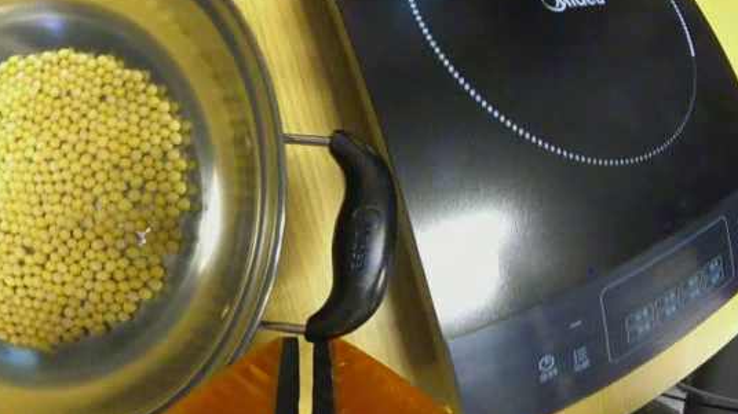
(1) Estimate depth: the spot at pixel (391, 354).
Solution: The spot at pixel (391, 354) sits about 8.6 in away.
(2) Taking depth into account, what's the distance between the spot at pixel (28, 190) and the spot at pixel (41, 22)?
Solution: Approximately 4.3 in.
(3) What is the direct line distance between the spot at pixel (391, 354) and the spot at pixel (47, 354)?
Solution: Around 7.0 in.
